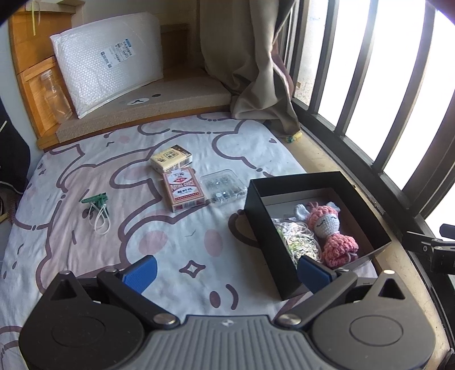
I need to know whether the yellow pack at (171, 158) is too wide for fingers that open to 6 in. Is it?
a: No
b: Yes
a
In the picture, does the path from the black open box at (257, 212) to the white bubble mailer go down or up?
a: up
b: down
a
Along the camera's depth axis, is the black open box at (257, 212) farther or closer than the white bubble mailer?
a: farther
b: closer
b
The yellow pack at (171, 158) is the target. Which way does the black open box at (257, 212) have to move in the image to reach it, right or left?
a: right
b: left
b
